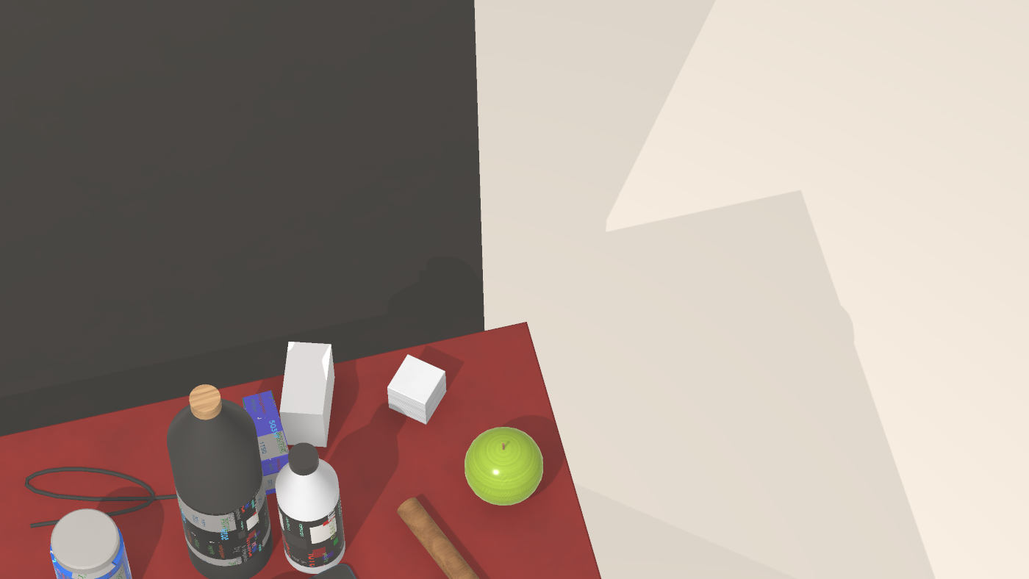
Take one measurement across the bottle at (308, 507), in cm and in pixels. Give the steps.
True span ≈ 6.2 cm
Endpoints: (279, 511), (340, 504)
Span in pixels = sqrt((340 - 279)^2 + (511 - 504)^2) = 61 px
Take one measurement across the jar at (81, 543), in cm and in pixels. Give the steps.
True span ≈ 7.2 cm
Endpoints: (51, 543), (123, 543)
Span in pixels = 123 - 51 = 72 px
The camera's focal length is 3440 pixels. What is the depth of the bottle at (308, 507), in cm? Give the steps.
Depth = focal length * true span / span in pixels = 3440 * 6.2 / 61 = 349.6 cm
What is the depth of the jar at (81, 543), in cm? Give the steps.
Depth = focal length * true span / span in pixels = 3440 * 7.2 / 72 = 344.0 cm
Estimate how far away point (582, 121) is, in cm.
476.9
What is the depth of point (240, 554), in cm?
347.9
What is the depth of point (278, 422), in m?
3.540
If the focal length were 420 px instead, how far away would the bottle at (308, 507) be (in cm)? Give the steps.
Depth = focal length * true span / span in pixels = 420 * 6.2 / 61 = 42.7 cm
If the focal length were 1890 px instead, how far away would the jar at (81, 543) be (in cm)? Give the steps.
Depth = focal length * true span / span in pixels = 1890 * 7.2 / 72 = 189.0 cm
